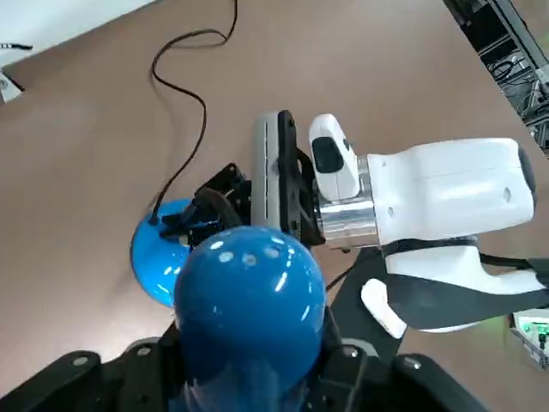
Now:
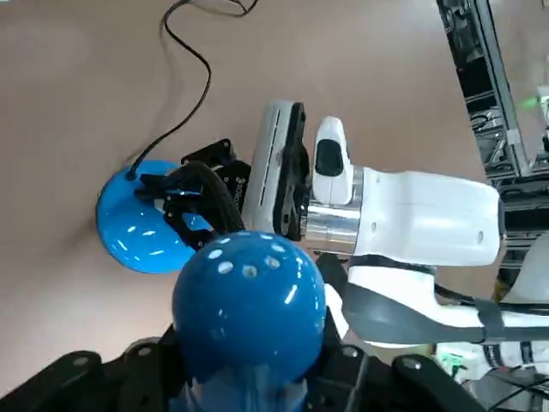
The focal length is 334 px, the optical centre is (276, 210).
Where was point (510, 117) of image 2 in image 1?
[537, 54]
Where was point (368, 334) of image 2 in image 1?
[418, 322]
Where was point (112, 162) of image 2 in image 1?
[135, 213]
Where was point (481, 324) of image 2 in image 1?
[543, 286]
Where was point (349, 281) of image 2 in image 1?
[388, 272]
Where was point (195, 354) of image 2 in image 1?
on the gripper
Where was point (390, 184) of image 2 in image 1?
[397, 165]
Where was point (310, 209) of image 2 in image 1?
[322, 210]
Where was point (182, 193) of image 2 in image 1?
[203, 225]
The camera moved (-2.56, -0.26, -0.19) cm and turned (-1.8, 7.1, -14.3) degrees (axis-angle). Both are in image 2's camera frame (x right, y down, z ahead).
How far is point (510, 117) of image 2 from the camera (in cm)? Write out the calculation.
Match in image 1: (537, 54)
Lens distortion: small
Without the rotation = (537, 54) rotated by (1.8, -7.1, 14.3) degrees = (507, 115)
Shift in x = 507 - 510 = -3 px, too small to triangulate
Estimated depth ≈ 161.1 cm
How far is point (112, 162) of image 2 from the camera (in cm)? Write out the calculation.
Match in image 1: (135, 213)
Lens distortion: small
Without the rotation = (135, 213) rotated by (1.8, -7.1, 14.3) degrees = (89, 160)
Shift in x = 89 - 112 = -23 px
Pixels from centre = 89 - 276 = -187 px
Depth = (focal length · move right - pixels from centre · move ahead) / shift = (334 · (-2.56) - (-187) · (-0.19)) / (-23) = (-855.04 - 35.53) / (-23) = -890.57 / (-23) = 38.7 cm
